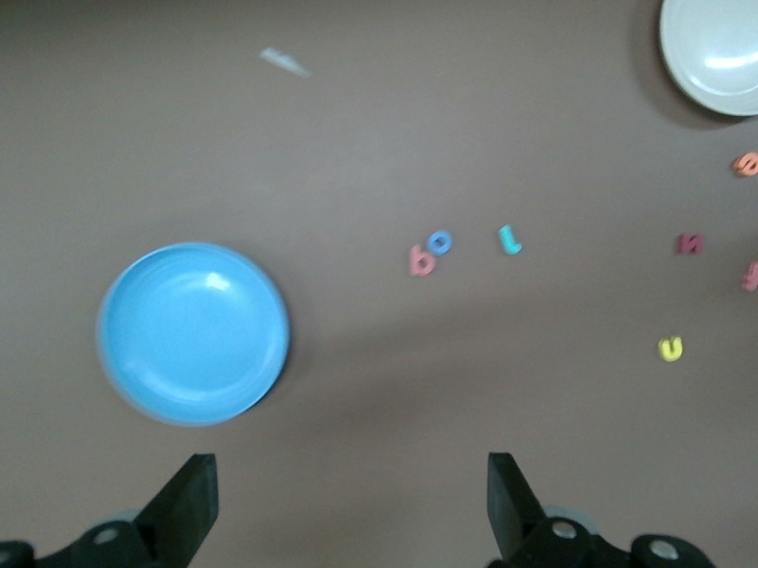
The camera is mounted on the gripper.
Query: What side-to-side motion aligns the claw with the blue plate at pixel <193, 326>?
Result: 7.9 in left
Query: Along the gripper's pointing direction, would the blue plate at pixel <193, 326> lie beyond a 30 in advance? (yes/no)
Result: no
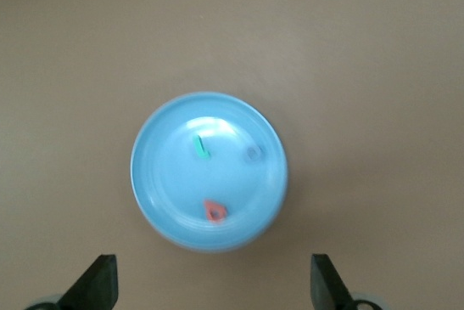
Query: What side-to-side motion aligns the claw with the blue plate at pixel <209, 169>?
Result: 0.9 in left
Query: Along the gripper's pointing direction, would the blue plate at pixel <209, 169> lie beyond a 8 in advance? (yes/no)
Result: yes
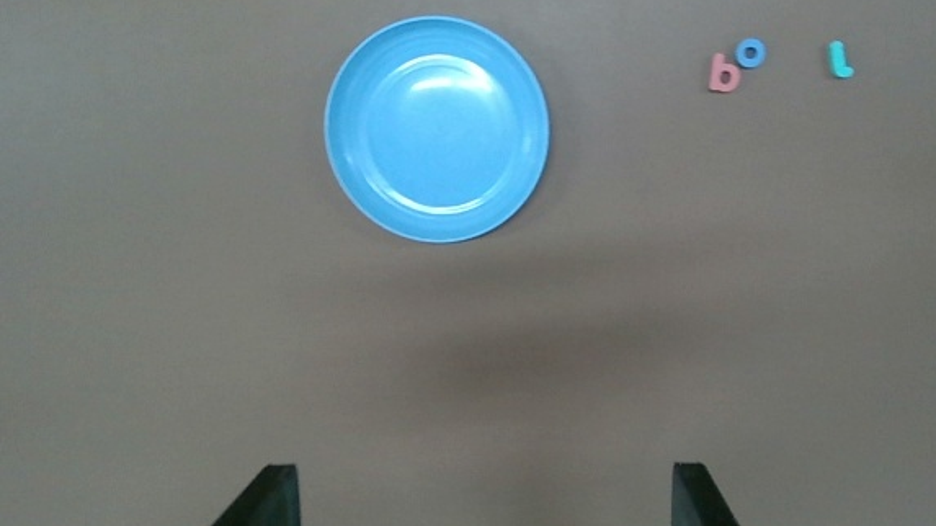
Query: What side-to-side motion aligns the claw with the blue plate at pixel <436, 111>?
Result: 2.9 in left
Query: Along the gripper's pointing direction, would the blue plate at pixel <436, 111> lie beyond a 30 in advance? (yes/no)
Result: no
